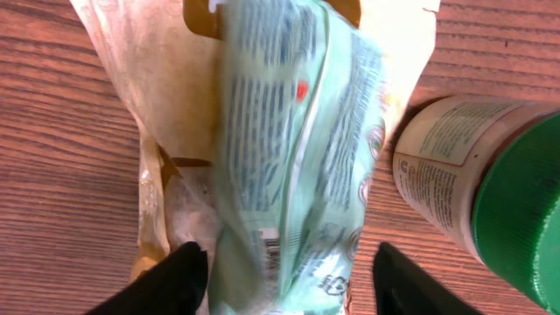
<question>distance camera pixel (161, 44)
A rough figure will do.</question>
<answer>about 10 centimeters</answer>
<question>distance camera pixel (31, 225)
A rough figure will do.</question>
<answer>about 15 centimeters</answer>
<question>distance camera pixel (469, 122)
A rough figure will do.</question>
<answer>about 11 centimeters</answer>
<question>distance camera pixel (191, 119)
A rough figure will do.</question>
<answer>about 11 centimeters</answer>
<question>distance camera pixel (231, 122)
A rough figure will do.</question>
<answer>about 9 centimeters</answer>
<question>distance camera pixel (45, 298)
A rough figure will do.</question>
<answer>about 16 centimeters</answer>
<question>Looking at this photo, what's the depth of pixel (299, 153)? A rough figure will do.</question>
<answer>about 9 centimeters</answer>
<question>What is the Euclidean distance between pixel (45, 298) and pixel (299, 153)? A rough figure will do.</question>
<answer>about 17 centimeters</answer>
